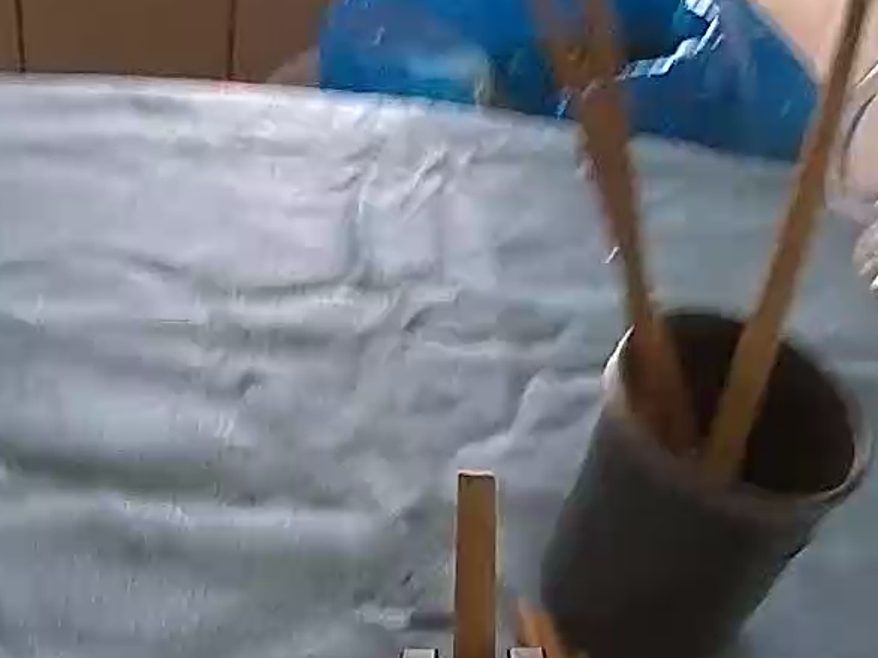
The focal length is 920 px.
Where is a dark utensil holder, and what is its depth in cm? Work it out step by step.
Position in the image: (660, 561)
Opposite edges: (582, 466), (806, 541)
Apparent size = √((806 - 582)² + (541 - 466)²) = 236 px
Physical size ≈ 7.0 cm
Depth = focal length · physical size / apparent size = 920 · 7.0 / 236 = 27.3 cm
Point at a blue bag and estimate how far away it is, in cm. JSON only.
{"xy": [436, 21], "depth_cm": 72.0}
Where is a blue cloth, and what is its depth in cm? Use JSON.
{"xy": [45, 534], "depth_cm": 29.5}
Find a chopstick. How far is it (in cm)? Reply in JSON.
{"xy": [751, 359], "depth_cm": 28.0}
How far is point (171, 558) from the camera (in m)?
0.30
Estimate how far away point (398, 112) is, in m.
0.54
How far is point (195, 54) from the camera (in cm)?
137.8
